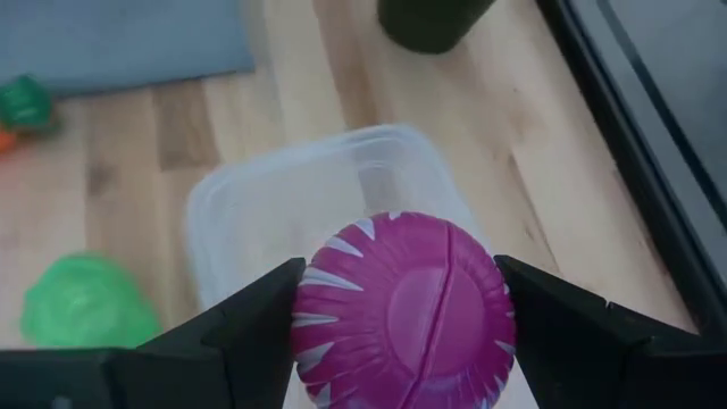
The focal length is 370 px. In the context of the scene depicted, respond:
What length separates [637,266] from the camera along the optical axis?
28.9 centimetres

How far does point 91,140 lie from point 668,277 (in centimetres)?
43.7

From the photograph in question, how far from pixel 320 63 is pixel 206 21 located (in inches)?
3.45

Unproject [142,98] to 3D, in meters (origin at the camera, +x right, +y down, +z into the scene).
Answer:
(-0.157, -0.076, 0.258)

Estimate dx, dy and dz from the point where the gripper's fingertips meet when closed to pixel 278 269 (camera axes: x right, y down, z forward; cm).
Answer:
(-3.3, -0.2, -1.4)

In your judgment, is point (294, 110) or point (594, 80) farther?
point (594, 80)

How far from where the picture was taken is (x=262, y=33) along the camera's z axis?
296mm

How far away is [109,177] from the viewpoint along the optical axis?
0.24 m

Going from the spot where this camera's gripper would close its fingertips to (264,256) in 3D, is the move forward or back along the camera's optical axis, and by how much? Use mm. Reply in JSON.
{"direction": "forward", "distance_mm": 129}

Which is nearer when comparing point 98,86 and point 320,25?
point 98,86

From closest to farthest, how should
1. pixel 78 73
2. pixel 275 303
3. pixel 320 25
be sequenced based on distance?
pixel 275 303 → pixel 78 73 → pixel 320 25

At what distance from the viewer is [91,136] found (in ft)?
0.80

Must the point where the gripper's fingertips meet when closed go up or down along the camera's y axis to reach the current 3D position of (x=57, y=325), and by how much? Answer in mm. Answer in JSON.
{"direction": "down", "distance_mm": 36}

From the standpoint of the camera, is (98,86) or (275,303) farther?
(98,86)

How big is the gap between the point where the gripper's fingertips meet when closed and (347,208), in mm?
154

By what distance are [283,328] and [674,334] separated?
0.07 metres

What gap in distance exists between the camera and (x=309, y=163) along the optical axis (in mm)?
174

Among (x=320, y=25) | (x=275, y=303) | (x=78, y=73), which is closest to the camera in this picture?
(x=275, y=303)

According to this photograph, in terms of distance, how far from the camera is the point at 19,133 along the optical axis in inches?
8.64

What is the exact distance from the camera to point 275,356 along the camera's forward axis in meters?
0.08

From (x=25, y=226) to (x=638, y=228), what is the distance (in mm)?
435

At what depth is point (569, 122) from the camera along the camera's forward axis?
325 mm

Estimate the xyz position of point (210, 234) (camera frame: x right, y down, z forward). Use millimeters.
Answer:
(-64, 12, 154)

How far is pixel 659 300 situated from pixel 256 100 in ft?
1.13

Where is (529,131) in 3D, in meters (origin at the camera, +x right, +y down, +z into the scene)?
(0.141, -0.064, 0.314)

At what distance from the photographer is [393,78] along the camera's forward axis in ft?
1.00

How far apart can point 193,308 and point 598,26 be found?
427 millimetres
